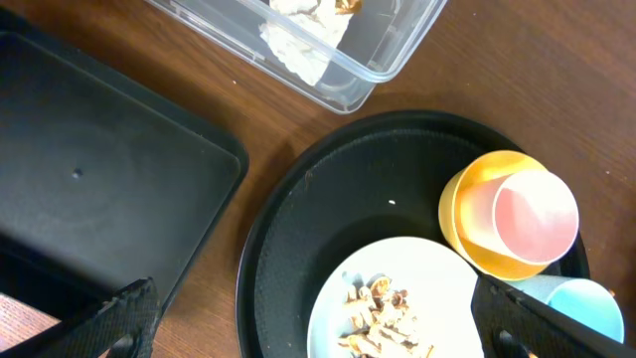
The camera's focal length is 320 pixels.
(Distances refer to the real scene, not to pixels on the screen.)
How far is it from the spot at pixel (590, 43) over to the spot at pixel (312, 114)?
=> 364 mm
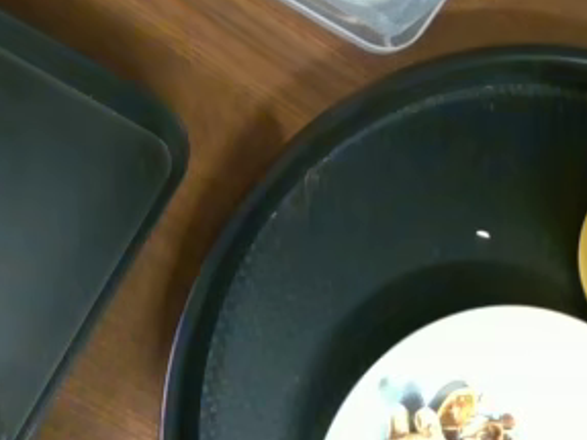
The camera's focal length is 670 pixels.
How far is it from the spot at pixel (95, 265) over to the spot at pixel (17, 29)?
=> 111 mm
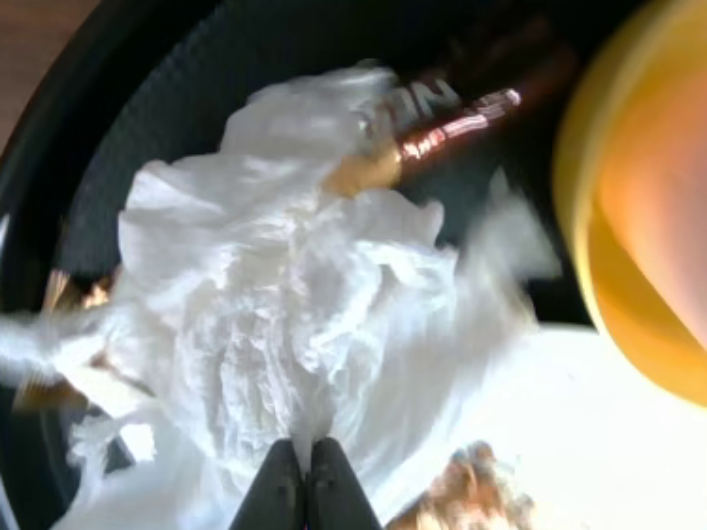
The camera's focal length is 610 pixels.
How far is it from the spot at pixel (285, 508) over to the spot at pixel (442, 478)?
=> 150 mm
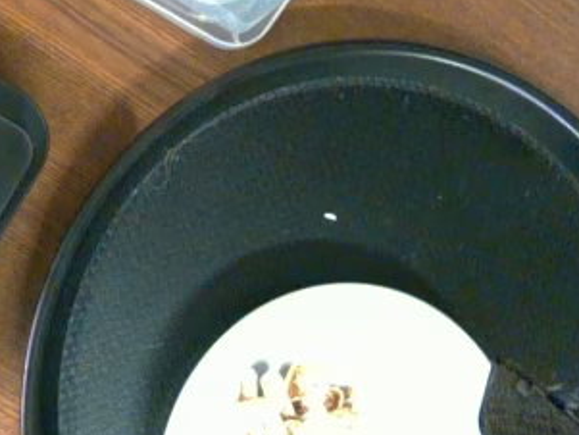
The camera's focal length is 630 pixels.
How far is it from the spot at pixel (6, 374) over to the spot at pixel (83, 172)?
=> 105 mm
